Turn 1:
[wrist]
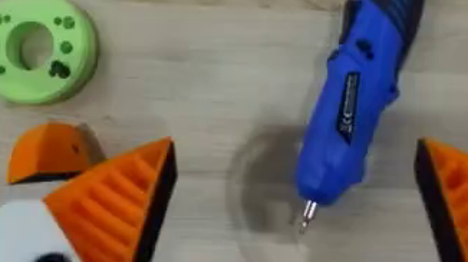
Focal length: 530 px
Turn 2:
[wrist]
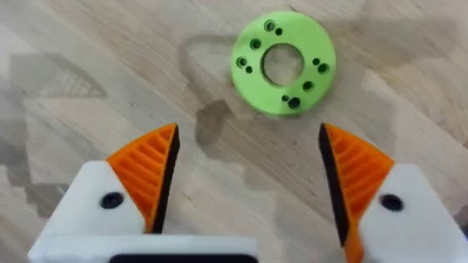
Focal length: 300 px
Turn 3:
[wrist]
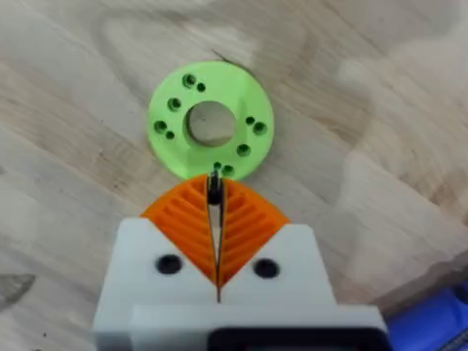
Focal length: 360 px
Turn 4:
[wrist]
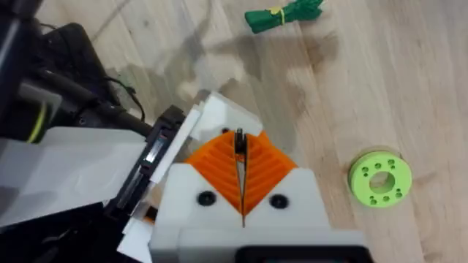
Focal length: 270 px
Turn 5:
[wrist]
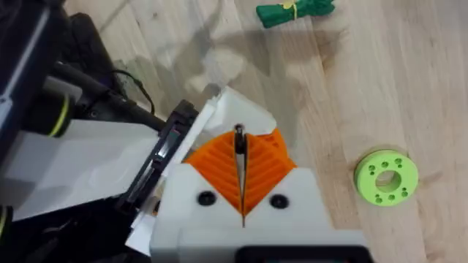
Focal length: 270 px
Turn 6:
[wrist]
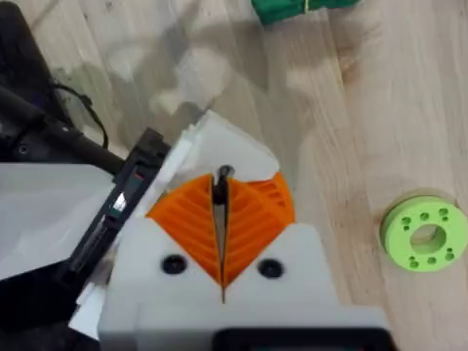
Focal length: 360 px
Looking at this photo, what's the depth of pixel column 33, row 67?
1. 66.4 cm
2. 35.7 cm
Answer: 2
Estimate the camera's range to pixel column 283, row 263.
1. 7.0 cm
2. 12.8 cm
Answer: 2
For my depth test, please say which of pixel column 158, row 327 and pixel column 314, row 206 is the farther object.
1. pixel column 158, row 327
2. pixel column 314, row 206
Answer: 2
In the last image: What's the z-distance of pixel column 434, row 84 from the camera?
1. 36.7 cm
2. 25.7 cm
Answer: 1
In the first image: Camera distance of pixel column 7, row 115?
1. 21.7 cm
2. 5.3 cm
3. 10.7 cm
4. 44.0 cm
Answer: 4
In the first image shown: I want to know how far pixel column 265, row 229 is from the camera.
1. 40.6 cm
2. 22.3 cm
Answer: 1
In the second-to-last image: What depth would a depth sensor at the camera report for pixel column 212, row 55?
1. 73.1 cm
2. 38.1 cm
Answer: 2
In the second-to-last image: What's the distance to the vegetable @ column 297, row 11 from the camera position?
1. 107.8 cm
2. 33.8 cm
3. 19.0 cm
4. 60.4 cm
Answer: 2
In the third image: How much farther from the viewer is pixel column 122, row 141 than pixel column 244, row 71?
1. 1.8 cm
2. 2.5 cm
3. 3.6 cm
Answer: 3
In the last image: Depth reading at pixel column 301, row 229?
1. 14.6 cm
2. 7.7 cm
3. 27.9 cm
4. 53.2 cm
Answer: 1
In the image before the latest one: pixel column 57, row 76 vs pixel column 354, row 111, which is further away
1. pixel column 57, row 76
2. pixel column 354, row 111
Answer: 2
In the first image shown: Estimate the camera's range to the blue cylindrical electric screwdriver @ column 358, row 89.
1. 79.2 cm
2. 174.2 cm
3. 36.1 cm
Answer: 3
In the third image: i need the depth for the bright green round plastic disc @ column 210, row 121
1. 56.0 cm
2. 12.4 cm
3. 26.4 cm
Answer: 3
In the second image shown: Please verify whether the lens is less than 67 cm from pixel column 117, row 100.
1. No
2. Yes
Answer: 2
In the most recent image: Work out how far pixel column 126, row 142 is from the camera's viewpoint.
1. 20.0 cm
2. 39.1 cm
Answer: 2
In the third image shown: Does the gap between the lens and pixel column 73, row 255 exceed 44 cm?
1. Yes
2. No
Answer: 2
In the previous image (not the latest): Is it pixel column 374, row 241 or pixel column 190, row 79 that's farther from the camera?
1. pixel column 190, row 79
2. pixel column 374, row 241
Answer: 2
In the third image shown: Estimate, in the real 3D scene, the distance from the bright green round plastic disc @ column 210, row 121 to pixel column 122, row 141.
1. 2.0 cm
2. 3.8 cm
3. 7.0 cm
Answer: 3
